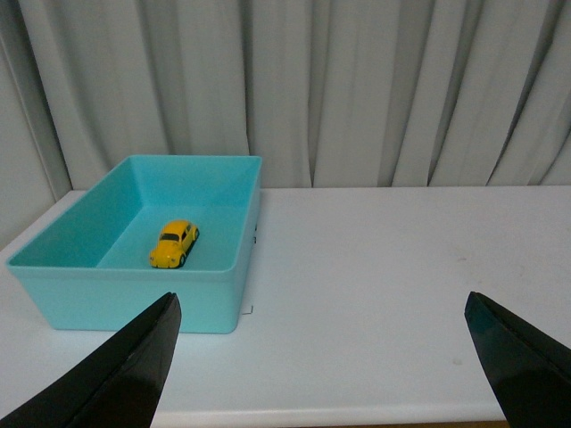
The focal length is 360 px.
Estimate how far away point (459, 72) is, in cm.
58.7
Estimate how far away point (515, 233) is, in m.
0.594
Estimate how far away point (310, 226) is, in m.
0.612
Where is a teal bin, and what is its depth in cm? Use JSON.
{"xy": [64, 259], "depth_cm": 44.1}
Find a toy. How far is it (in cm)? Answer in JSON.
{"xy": [179, 235], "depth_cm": 49.8}
